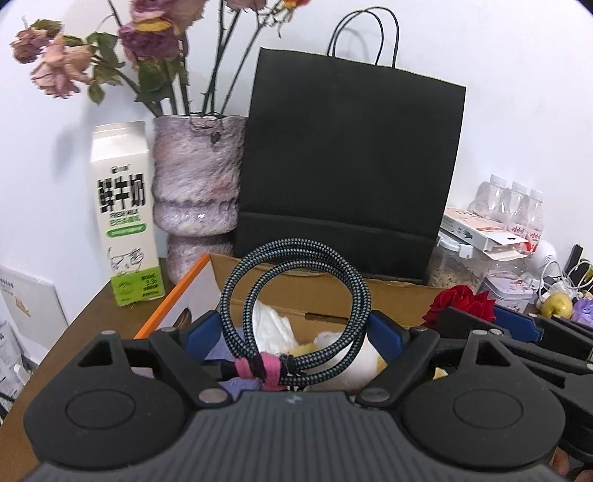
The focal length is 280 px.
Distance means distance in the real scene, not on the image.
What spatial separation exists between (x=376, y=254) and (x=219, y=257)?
0.633 feet

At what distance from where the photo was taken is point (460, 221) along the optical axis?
33.5cm

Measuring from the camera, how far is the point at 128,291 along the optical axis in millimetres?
312

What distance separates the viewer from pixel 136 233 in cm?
29.3

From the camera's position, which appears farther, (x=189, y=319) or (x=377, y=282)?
(x=377, y=282)

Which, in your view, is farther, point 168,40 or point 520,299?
point 520,299

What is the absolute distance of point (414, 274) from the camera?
338mm

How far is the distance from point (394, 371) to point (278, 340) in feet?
0.57

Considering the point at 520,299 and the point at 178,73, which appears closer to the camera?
the point at 178,73

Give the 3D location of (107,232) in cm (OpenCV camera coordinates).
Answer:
(-22.0, -1.8, 27.0)

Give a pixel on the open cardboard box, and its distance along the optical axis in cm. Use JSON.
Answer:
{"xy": [326, 292], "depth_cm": 33.5}

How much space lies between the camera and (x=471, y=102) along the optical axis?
0.34m

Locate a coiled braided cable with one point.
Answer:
(296,307)

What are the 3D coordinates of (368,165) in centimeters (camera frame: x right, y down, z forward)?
(8.2, -9.2, 29.3)

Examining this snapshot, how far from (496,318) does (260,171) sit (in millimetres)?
270

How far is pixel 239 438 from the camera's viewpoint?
0.147ft

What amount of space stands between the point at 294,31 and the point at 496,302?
0.52 meters

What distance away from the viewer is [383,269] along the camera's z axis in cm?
34.0

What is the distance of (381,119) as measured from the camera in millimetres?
271

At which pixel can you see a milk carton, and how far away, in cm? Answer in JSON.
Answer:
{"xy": [123, 215], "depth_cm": 27.4}

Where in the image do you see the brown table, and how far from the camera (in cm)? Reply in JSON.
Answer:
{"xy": [77, 329], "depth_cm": 25.5}
